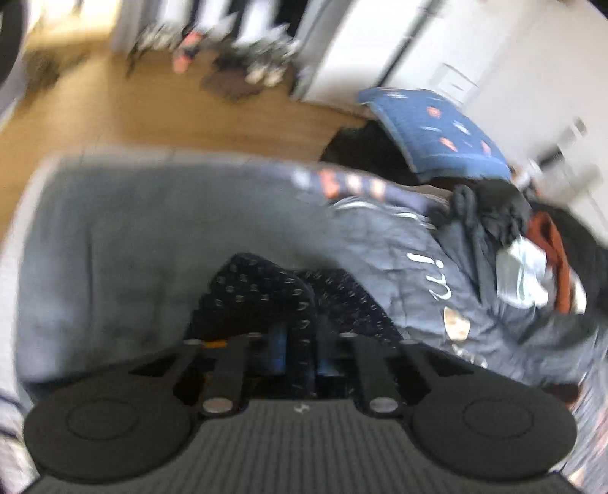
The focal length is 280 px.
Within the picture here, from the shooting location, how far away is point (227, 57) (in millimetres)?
1418

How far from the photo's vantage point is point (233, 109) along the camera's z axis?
133.5 cm

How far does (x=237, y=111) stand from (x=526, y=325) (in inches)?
58.77

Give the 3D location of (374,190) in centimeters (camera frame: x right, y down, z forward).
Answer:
(13.1, -11.6, 48.2)

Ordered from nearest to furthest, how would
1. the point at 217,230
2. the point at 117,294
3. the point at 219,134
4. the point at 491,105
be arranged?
the point at 117,294 < the point at 217,230 < the point at 219,134 < the point at 491,105

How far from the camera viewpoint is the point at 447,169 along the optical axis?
768 millimetres

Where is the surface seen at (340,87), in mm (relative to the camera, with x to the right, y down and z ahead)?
(247, -1042, 1517)

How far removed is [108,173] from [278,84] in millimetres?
1713

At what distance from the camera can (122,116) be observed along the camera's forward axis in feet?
3.372

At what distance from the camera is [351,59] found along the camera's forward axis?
4.374 feet

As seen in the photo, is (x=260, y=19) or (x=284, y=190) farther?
(x=260, y=19)

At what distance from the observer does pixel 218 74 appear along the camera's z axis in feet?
4.647

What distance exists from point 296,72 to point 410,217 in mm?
1607

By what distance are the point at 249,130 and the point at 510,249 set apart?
1.224 meters

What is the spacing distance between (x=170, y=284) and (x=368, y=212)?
0.313 metres

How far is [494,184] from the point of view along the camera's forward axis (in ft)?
1.567

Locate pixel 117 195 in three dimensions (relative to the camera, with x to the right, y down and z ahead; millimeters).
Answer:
(-227, -75, 292)

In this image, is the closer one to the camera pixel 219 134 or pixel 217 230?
pixel 217 230

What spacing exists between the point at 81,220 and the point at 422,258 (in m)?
0.492

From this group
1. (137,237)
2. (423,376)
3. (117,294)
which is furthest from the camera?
(137,237)

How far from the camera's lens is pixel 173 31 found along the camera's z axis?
1159mm

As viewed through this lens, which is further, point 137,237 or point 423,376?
point 137,237

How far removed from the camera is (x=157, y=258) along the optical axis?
27.8cm
